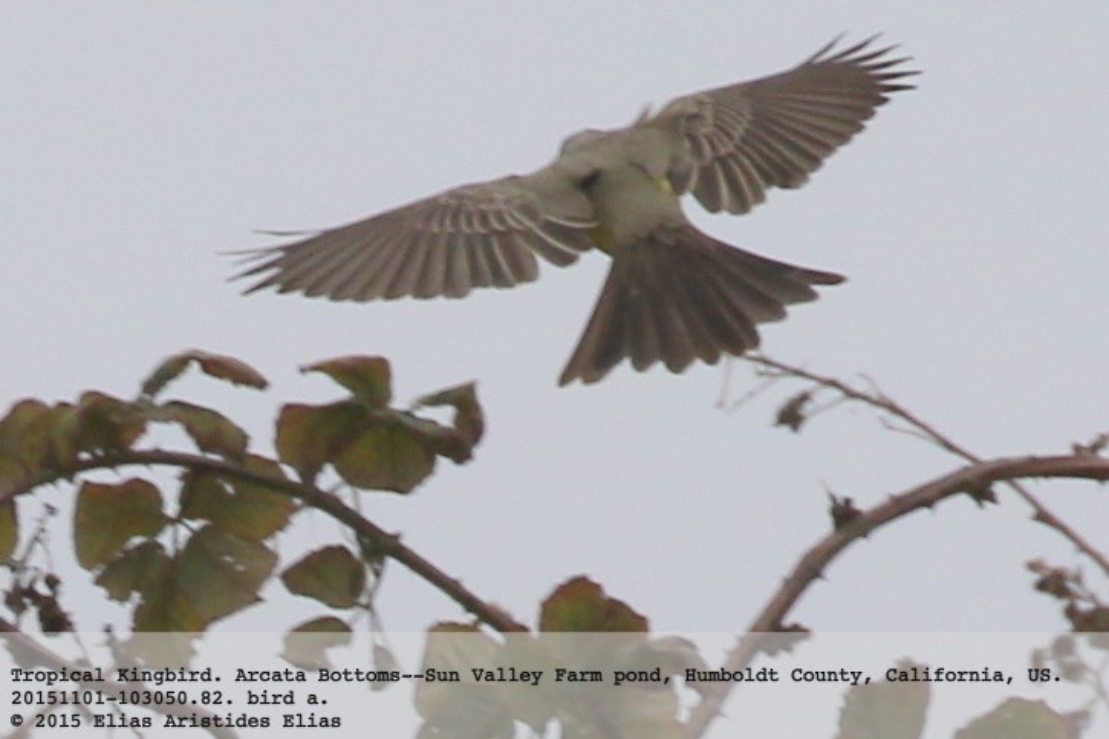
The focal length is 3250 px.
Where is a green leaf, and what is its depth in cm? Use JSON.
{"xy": [205, 366], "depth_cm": 165.1}
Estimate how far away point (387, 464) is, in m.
1.671
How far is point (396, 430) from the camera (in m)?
1.679
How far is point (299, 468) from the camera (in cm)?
167.1
